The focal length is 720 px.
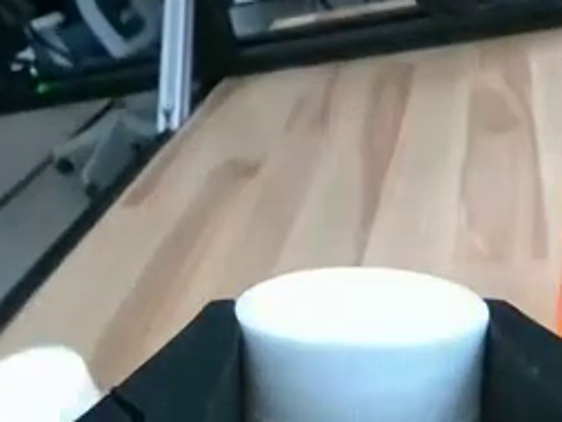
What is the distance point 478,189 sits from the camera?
39.5 centimetres

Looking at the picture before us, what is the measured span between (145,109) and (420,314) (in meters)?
0.591

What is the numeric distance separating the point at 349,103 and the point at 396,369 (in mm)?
476

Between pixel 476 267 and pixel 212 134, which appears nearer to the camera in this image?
pixel 476 267

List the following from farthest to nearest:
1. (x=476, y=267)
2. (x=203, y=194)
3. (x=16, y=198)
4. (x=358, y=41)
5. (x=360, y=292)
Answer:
(x=16, y=198) > (x=358, y=41) > (x=203, y=194) > (x=476, y=267) > (x=360, y=292)

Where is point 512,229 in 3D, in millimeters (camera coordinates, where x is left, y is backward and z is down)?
(-114, -352, 9)

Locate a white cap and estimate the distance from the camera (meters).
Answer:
[358,405], 0.091 meters

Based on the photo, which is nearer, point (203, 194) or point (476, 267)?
point (476, 267)

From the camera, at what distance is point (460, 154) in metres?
0.438

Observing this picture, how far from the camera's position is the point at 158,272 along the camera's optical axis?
0.400 m

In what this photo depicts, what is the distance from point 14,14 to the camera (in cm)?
73.9

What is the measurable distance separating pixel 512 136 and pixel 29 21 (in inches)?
20.88

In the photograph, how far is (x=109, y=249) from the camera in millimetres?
439

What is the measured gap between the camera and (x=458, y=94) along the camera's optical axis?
52.0 centimetres

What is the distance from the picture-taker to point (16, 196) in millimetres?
2898

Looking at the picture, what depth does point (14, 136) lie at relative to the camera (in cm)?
357.7

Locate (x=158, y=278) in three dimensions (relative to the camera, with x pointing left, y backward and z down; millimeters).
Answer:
(66, -393, 37)
